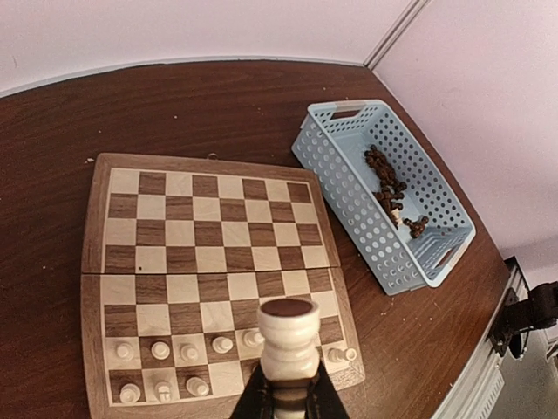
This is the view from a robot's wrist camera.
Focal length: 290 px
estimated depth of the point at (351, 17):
58.9cm
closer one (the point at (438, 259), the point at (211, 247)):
The point at (211, 247)
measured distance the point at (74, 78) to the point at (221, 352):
44.4cm
